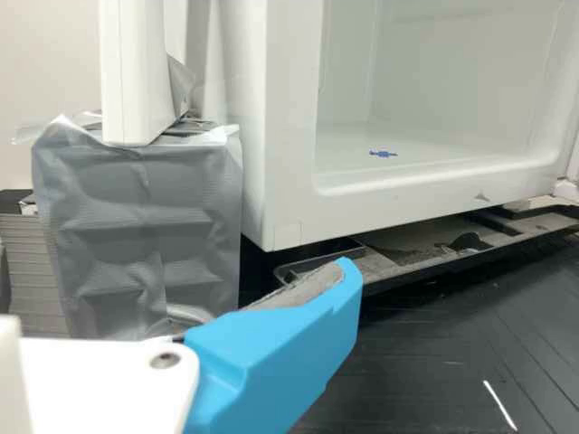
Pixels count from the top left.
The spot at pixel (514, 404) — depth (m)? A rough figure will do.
0.20 m
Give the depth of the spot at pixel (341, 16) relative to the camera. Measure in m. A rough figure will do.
0.51 m
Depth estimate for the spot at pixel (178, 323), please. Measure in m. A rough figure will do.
0.23 m
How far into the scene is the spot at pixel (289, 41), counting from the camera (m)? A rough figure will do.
0.21 m
